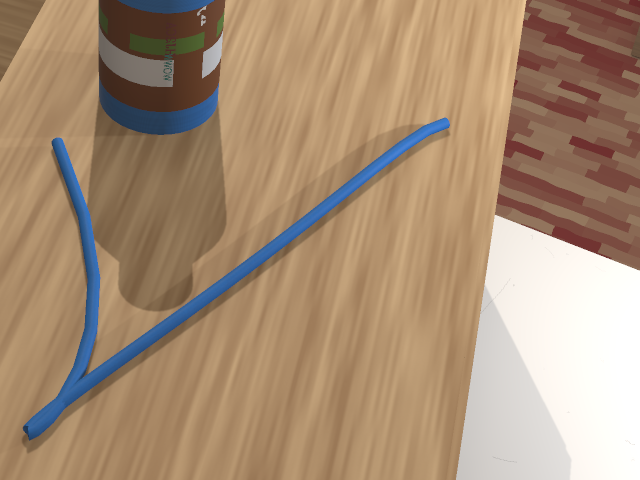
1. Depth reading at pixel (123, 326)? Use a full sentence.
Looking through the camera, pixel (123, 326) is about 0.65 metres away.
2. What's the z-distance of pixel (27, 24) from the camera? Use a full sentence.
The scene depth at pixel (27, 24) is 0.97 metres.
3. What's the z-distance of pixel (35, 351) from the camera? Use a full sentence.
Pixel (35, 351) lies at roughly 0.64 metres from the camera.
